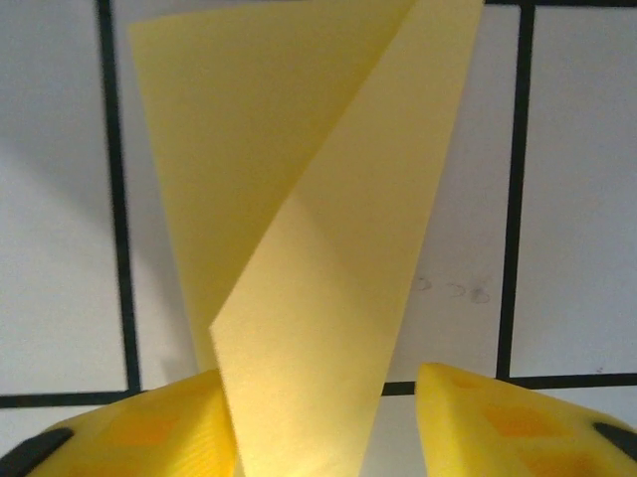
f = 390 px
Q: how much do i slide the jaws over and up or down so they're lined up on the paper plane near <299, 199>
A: 0.7 cm to the left, 3.9 cm up
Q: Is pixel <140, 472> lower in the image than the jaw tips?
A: yes
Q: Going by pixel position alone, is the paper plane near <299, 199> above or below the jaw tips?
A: above
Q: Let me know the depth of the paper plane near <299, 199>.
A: approx. 9.5 cm
